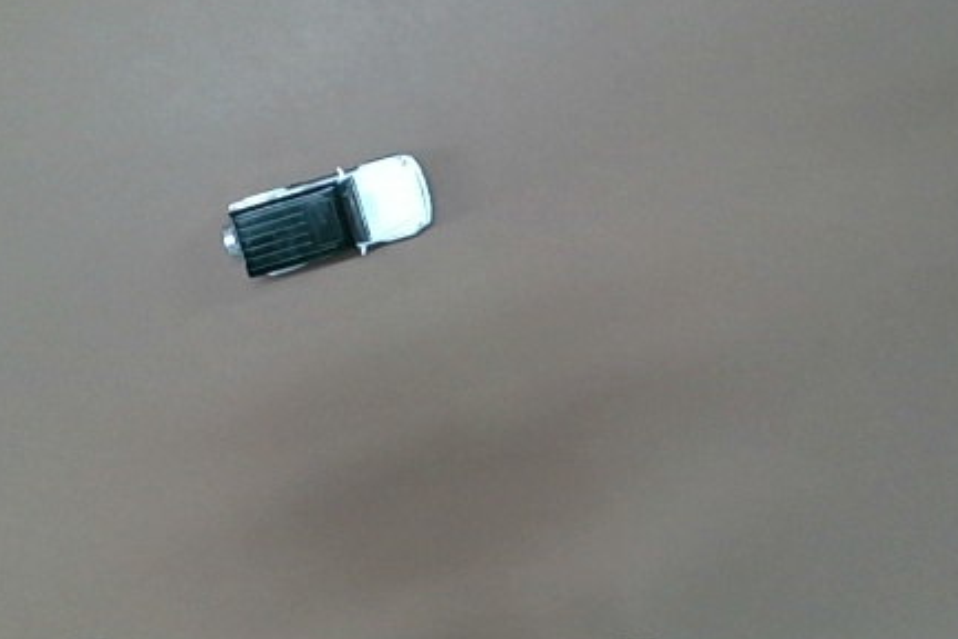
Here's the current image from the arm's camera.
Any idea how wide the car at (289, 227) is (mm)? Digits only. 52
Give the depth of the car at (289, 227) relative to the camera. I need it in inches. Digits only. 21.3
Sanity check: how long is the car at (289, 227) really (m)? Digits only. 0.135
